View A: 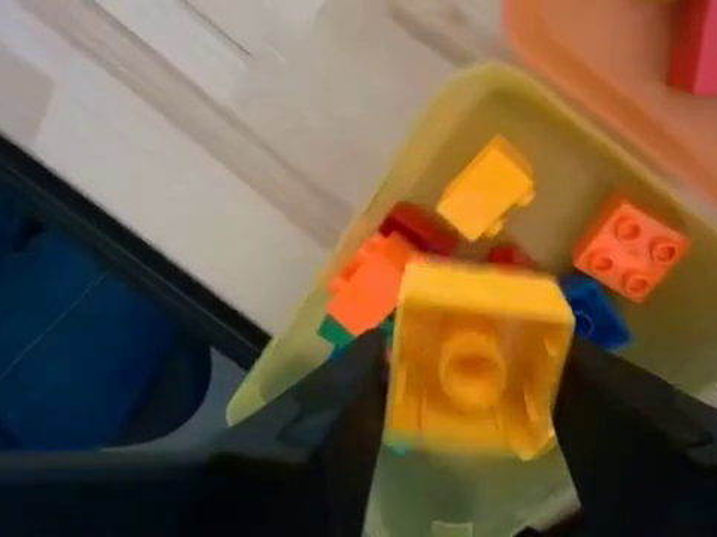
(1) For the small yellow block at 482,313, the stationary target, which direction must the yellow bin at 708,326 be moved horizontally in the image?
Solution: left
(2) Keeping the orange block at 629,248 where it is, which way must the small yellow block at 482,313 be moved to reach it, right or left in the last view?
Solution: right
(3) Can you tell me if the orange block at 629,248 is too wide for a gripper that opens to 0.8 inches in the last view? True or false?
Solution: true
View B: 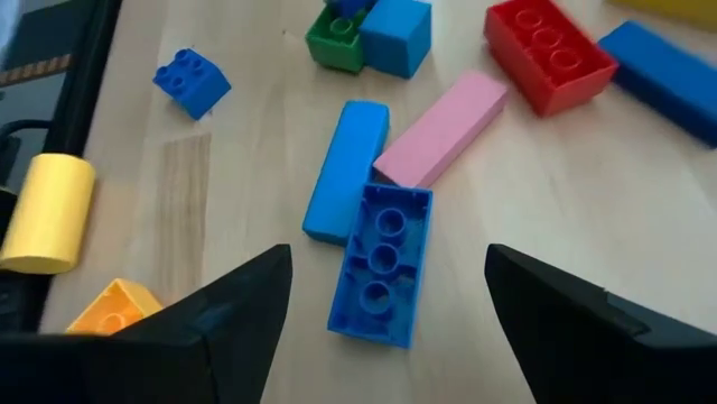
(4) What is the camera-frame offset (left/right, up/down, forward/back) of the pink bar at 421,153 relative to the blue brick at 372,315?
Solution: right by 1.0 inches, up by 2.6 inches and forward by 1.3 inches
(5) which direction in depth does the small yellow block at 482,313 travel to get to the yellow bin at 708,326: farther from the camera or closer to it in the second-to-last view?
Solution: farther
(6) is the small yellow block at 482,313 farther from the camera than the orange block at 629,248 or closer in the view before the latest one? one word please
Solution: closer
